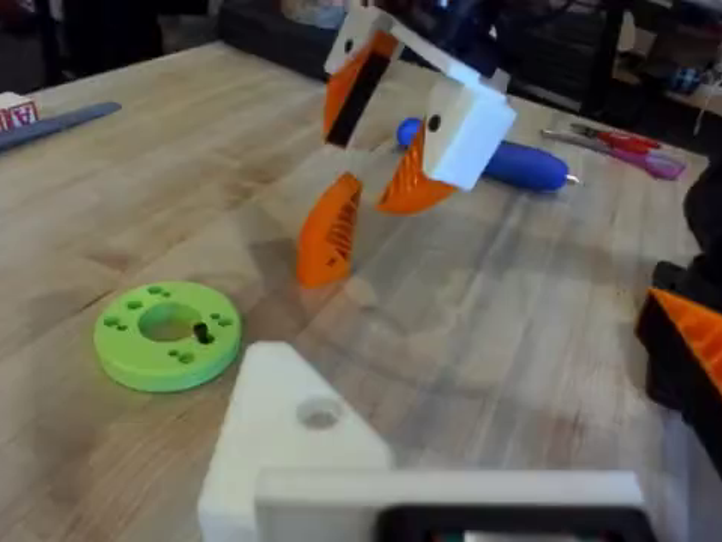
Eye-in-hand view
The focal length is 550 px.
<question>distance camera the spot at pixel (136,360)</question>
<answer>around 33.6cm</answer>
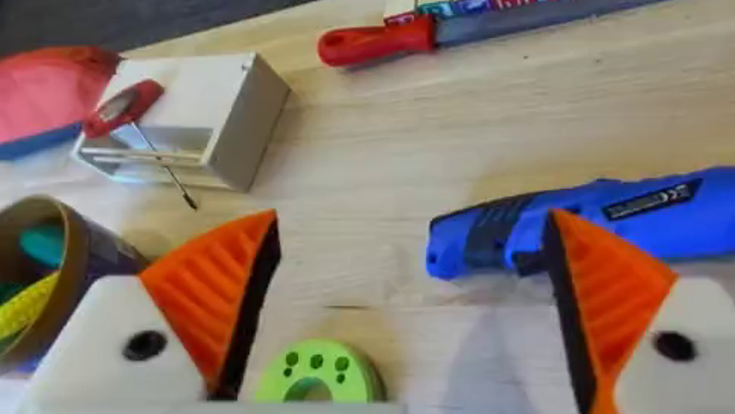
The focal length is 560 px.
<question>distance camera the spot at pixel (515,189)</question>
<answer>around 37.5cm</answer>
